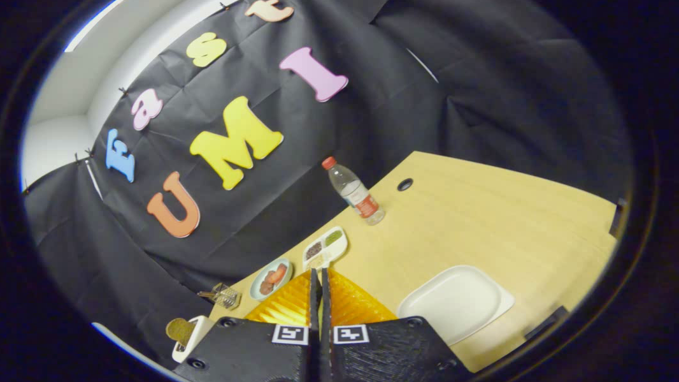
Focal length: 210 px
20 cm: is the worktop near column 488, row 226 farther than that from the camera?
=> yes
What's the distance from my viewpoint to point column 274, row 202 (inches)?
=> Point column 274, row 202 sits about 33.0 in away.
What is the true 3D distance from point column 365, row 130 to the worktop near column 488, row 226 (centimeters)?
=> Estimated: 68.0 cm.
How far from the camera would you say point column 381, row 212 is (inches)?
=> I'd say 21.5 in.
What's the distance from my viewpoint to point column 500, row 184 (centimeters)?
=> Estimated at 32.0 cm.
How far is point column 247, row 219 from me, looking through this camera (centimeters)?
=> Depth: 83.4 cm.
